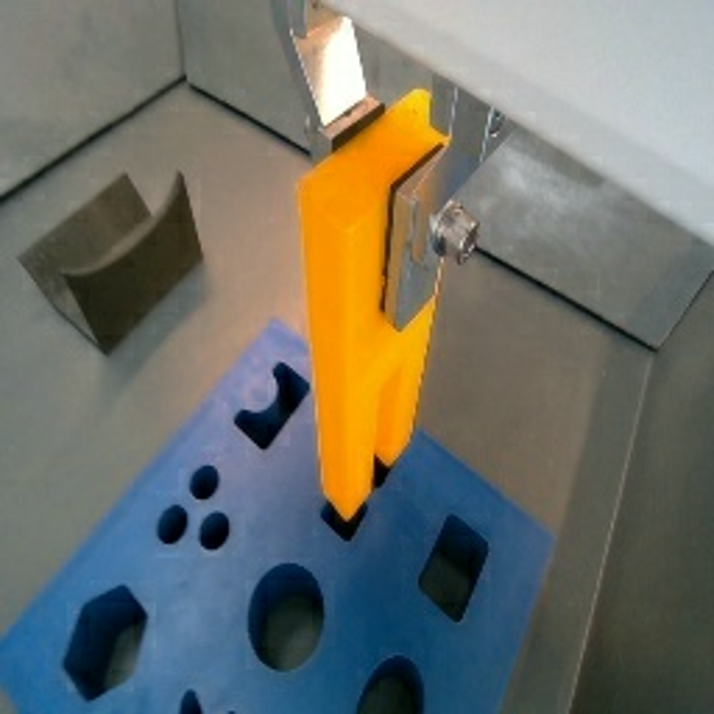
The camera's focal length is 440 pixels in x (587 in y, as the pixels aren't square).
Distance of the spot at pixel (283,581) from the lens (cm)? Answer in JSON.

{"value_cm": 26.7}

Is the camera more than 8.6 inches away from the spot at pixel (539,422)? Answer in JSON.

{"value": true}

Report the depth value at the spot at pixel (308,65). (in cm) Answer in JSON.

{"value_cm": 11.5}

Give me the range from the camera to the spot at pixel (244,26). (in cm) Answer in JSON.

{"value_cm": 52.0}

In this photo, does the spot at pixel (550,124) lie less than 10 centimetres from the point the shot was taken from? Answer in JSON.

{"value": true}

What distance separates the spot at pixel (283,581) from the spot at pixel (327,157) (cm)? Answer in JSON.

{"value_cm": 20.7}

